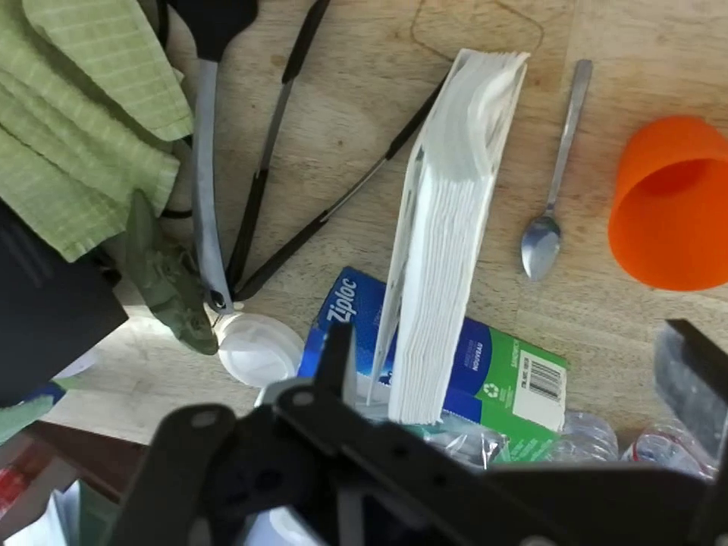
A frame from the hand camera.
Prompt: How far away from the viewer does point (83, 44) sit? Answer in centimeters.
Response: 35.8 cm.

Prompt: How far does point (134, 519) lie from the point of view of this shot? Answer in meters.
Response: 0.085 m.

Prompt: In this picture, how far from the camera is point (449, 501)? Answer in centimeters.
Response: 7.8 cm.

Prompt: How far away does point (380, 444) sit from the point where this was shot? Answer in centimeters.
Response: 9.2 cm.

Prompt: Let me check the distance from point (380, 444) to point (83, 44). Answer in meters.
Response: 0.361 m.

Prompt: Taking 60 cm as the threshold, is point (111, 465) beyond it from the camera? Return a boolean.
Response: True

